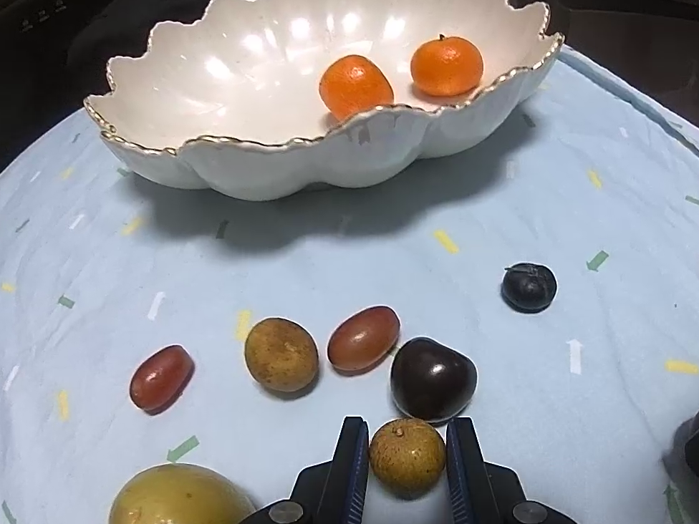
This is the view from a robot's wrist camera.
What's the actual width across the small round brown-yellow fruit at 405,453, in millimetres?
22 millimeters
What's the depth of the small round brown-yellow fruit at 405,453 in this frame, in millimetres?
118 millimeters
